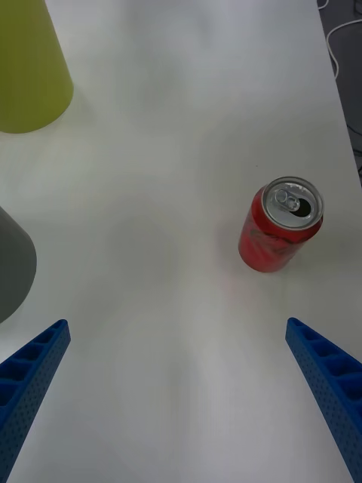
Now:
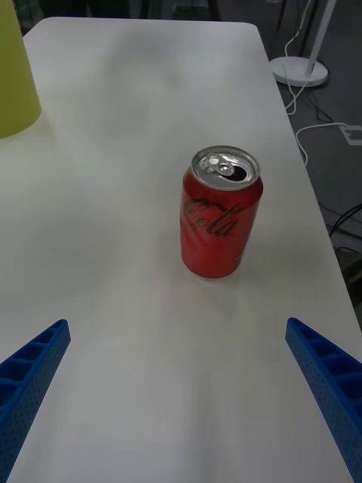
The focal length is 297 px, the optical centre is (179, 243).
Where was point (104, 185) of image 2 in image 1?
[156, 177]
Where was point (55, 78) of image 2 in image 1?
[75, 36]
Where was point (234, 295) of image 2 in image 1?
[286, 286]
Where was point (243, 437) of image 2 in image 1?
[297, 399]
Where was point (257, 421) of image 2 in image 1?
[308, 387]
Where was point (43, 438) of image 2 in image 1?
[155, 404]
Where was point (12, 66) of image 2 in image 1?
[46, 53]
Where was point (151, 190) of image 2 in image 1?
[201, 181]
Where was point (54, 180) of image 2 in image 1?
[108, 175]
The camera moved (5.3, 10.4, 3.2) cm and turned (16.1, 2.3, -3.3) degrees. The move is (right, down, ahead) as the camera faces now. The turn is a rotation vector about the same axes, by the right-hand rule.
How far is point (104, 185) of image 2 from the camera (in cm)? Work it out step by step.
In image 1: (156, 177)
Lens distortion: small
With the camera's turn undone = (156, 177) rotated by (-16.1, -2.3, 3.3) degrees = (146, 260)
Disparity in y = 260 - 185 = 75 px
Pixels from centre = 260 - 243 = 17 px
Depth = (focal length * move down - pixels from centre * move ahead) / disparity = (297 * 10.4 - 17 * 3.2) / 75 = (3088.8 - 54.4) / 75 = 3034.4 / 75 = 40.5 cm
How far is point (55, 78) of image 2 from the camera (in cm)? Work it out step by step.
In image 1: (75, 36)
Lens distortion: small
With the camera's turn undone = (75, 36) rotated by (-16.1, -2.3, 3.3) degrees = (85, 135)
Disparity in y = 135 - 78 = 57 px
Pixels from centre = 135 - 243 = -108 px
Depth = (focal length * move down - pixels from centre * move ahead) / disparity = (297 * 10.4 - (-108) * 3.2) / 57 = (3088.8 - (-345.6)) / 57 = 3434.4 / 57 = 60.3 cm
